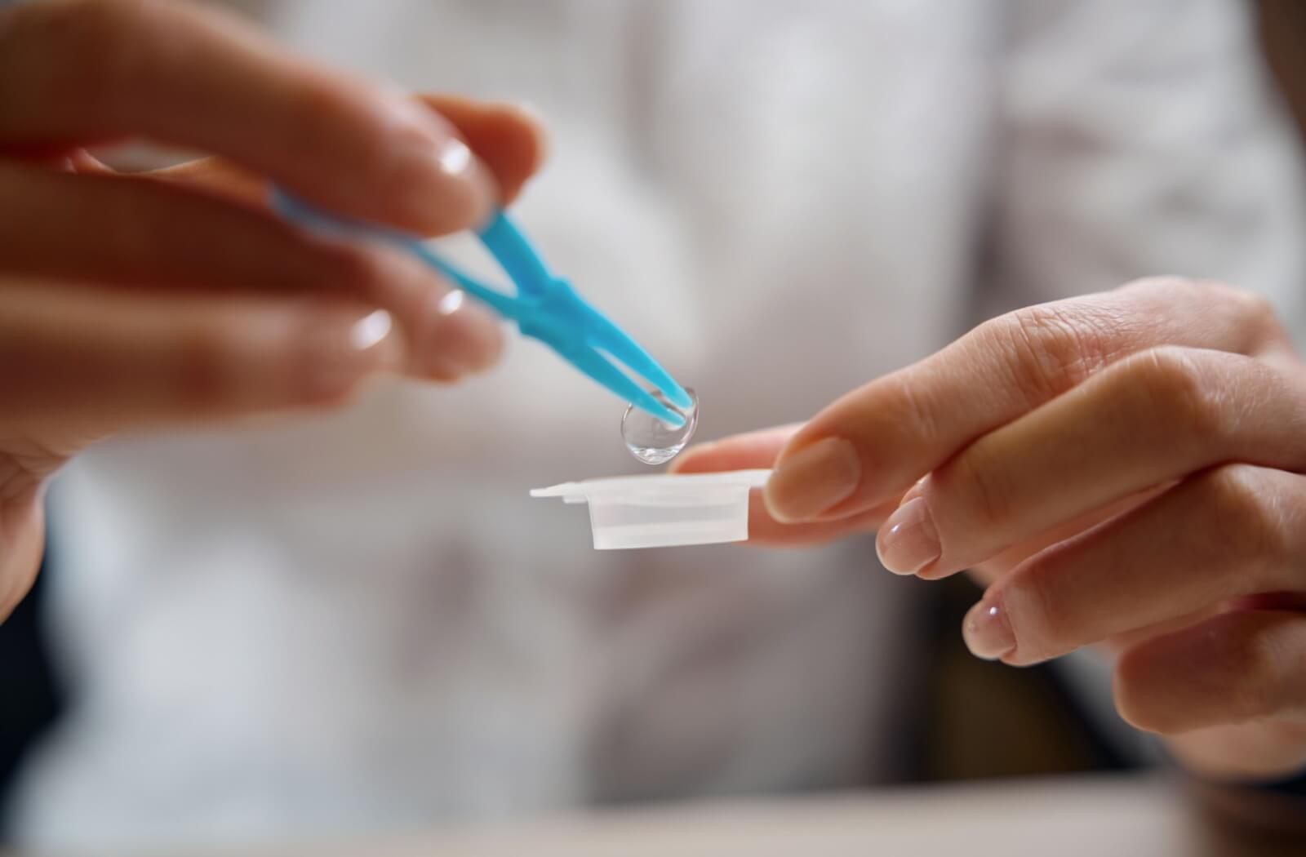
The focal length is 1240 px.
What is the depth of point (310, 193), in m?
0.170
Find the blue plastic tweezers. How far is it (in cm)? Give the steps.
Position in the image: (529, 306)
Edge pixels: (274, 188), (690, 400)
Size in the image = √((690 - 274)² + (400 - 188)²) = 467 px
Actual size ≈ 7.4 cm
Depth = focal length × actual size / size in the image = 1240 × 7.4 / 467 = 19.6 cm
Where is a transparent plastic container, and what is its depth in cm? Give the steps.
Position in the image: (664, 507)
Edge pixels: (530, 494), (748, 504)
Size in the image = √((748 - 530)² + (504 - 494)²) = 218 px
Actual size ≈ 3.7 cm
Depth = focal length × actual size / size in the image = 1240 × 3.7 / 218 = 21.0 cm
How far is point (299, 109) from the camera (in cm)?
16.6
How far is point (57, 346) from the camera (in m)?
0.166
